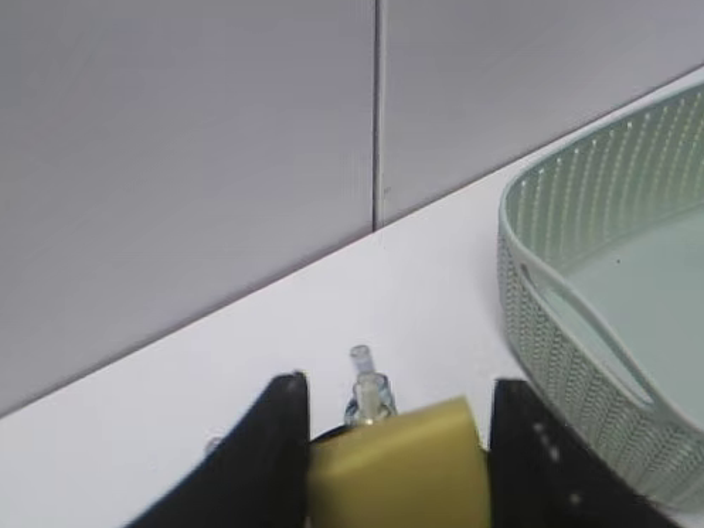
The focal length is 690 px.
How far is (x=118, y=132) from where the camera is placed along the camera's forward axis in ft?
0.863

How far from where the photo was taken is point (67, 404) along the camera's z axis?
0.330 m

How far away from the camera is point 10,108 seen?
0.769 feet

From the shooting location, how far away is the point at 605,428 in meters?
0.261

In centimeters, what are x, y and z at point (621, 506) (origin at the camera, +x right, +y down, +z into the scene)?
(3.0, 2.7, 7.9)

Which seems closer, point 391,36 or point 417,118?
point 391,36

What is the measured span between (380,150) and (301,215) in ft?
0.175

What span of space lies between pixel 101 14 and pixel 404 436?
0.180 meters

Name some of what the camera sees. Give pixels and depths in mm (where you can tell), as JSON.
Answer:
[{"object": "clear pen", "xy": [367, 378]}, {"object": "sage-green basket", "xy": [597, 339]}, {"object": "yellow eraser", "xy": [397, 493], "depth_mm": 119}]

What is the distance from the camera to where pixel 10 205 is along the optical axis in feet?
0.850

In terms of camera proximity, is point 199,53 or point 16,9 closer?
point 16,9

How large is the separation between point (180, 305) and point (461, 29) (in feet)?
0.627

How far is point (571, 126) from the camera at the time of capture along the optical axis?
45.9 centimetres

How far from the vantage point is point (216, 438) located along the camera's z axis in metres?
0.317

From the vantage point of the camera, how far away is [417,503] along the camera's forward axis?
119 mm

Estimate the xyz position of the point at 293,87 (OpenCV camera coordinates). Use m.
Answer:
(-0.025, -0.075, 0.296)

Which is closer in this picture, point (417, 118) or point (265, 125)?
point (265, 125)

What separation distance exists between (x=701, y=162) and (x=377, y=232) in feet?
0.590
